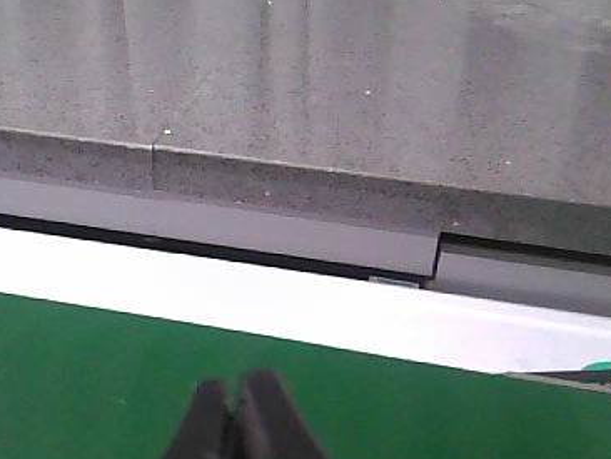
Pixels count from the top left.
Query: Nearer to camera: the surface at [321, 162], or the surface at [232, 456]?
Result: the surface at [232, 456]
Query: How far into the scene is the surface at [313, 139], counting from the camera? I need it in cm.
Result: 64.8cm
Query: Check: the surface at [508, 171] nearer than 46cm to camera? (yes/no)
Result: no
